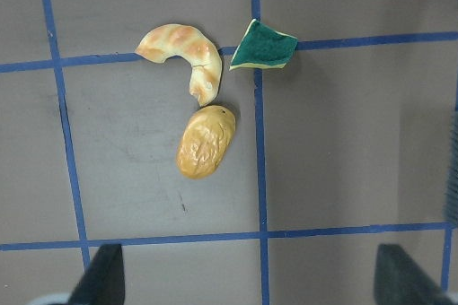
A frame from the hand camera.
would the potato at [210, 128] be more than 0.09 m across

Nope

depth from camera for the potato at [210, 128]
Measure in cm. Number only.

45.5

